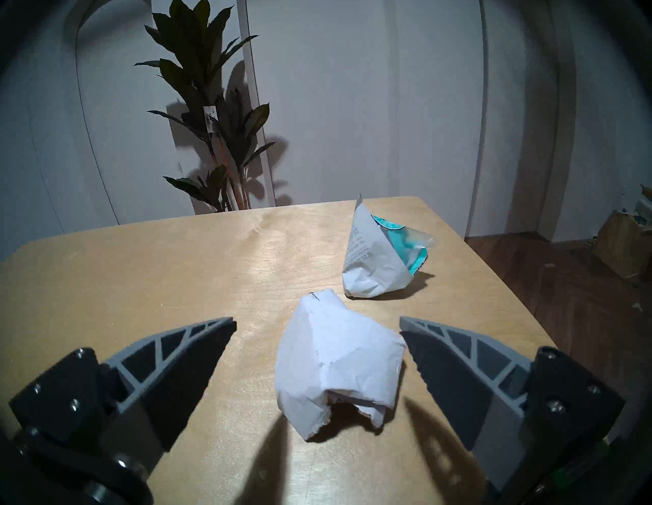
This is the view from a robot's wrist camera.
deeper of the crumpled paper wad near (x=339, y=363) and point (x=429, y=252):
point (x=429, y=252)
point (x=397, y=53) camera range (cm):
120.1
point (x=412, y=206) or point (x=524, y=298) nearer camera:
point (x=412, y=206)
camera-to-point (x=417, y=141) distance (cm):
135.1
